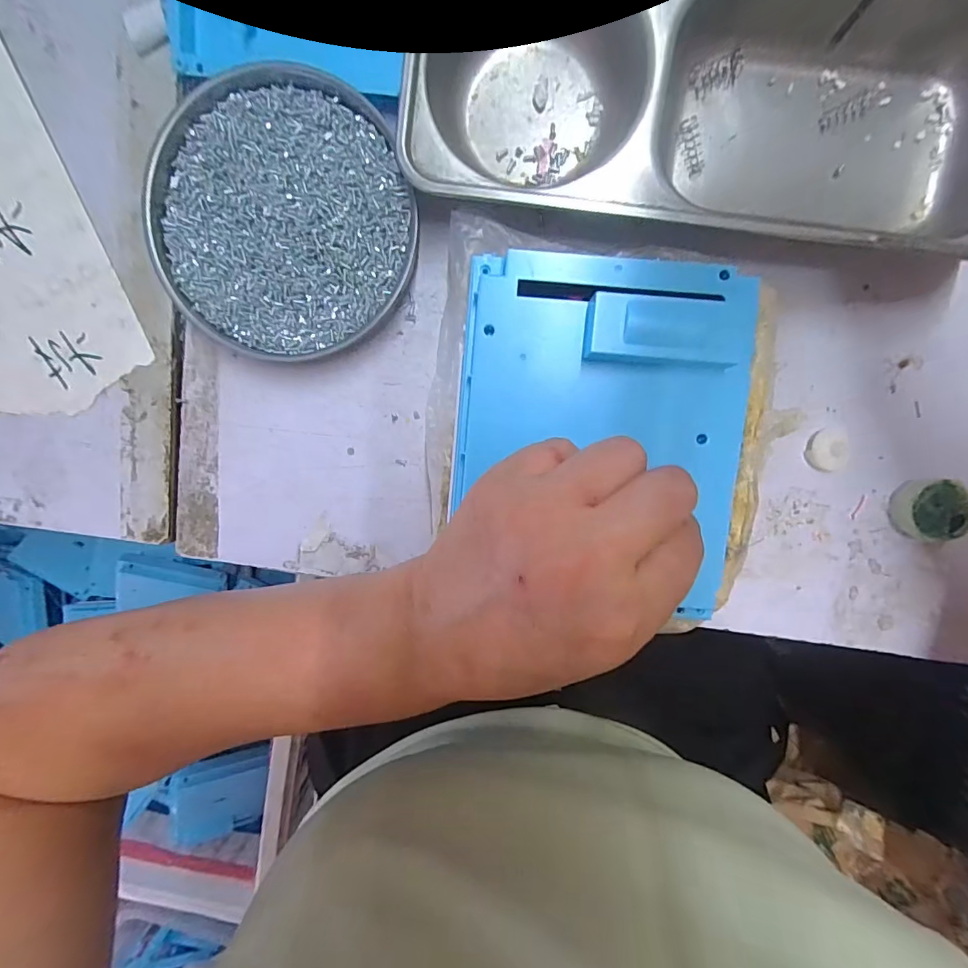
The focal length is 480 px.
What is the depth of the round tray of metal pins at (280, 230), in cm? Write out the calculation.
Edges: (280, 62), (280, 361)
Physical size ~ 15.6 cm
Size in the image = 361 - 62 = 299 px
Distance = focal length * physical size / size in the image = 480 * 15.6 / 299 = 25.0 cm
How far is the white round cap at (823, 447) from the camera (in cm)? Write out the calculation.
Edges: (803, 451), (849, 451)
Physical size ~ 2.5 cm
Size in the image = 849 - 803 = 46 px
Distance = focal length * physical size / size in the image = 480 * 2.5 / 46 = 26.1 cm
